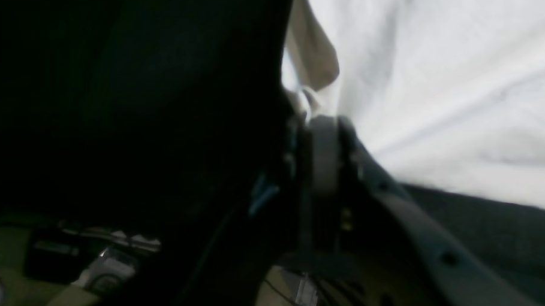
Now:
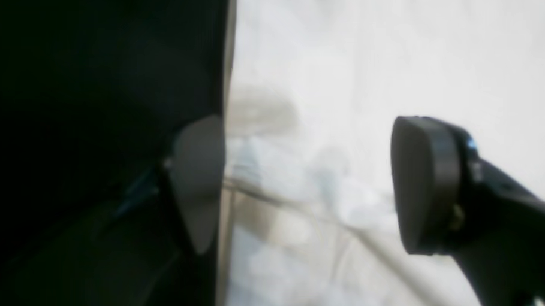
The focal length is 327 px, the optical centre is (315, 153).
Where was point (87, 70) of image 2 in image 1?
out of view
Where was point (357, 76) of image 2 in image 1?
out of view
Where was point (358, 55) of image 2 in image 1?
out of view
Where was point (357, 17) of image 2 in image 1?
out of view
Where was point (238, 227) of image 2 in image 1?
out of view
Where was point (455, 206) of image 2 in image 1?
on the gripper
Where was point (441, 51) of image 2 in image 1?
out of view
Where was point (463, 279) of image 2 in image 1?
out of view
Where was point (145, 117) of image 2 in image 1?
out of view
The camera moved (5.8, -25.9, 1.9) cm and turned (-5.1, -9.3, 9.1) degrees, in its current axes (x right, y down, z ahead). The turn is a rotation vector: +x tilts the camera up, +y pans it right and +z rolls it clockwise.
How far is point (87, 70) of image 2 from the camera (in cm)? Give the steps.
Same point in image 1: out of view, so can't triangulate
Estimated depth ≈ 15.8 cm
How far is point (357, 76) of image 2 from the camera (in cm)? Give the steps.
Same point in image 1: out of view, so can't triangulate
Estimated depth ≈ 16.5 cm
